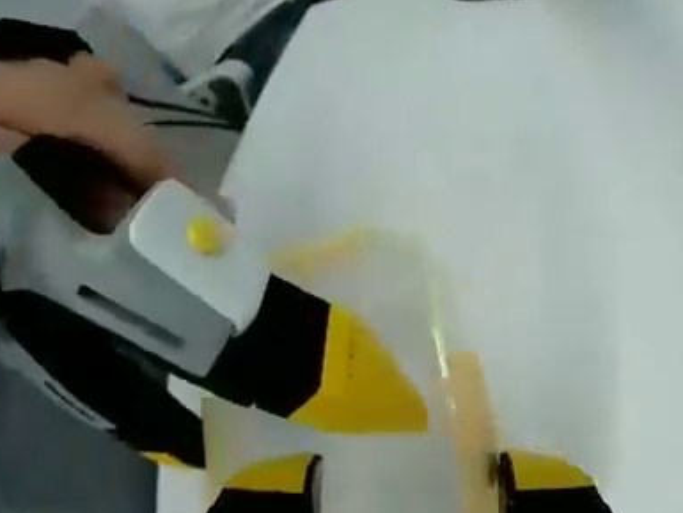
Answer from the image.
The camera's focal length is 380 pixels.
Input: Is pixel (361, 256) out past 15 cm from the camera?
Output: Yes
Input: Could you tell me how far apart pixel (416, 302) and pixel (376, 109) really are? Round it.
Output: About 17 cm
Input: Which one is deeper in the image, pixel (376, 109) or pixel (84, 281)?
Output: Pixel (376, 109)
Input: Estimate the camera's range to pixel (676, 352). Round it.
Output: About 14 cm
